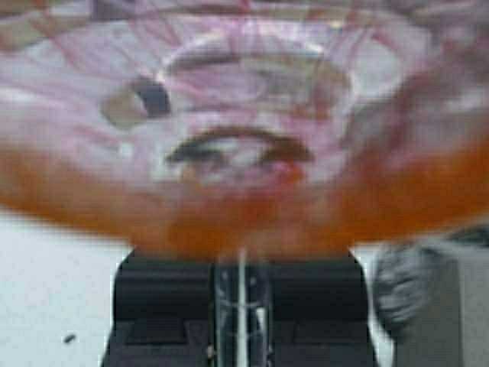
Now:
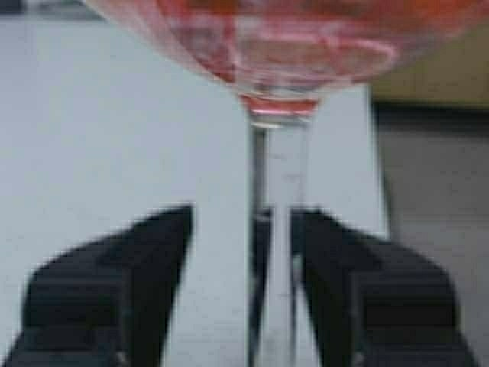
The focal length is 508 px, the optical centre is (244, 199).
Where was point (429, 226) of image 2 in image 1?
out of view
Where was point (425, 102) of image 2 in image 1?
out of view
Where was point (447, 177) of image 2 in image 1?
out of view
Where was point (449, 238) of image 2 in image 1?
out of view
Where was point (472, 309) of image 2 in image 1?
out of view
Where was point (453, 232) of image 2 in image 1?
out of view
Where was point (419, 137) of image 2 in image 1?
out of view
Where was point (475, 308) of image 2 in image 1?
out of view
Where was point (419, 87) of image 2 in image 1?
out of view
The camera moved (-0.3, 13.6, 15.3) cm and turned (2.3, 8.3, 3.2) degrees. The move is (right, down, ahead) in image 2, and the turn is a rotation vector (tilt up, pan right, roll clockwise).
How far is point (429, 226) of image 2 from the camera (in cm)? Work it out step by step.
Same point in image 1: out of view, so can't triangulate
Depth by eye ≈ 189.2 cm
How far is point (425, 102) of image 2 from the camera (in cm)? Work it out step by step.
Same point in image 1: out of view, so can't triangulate
Depth by eye ≈ 307.9 cm
